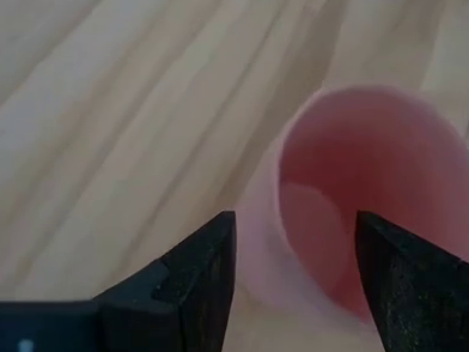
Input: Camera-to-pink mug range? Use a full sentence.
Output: The pink mug is at a depth of 0.185 m.
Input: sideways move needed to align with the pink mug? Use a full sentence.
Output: The left/right displacement of the pink mug relative to the tool tip is 0.037 m right.
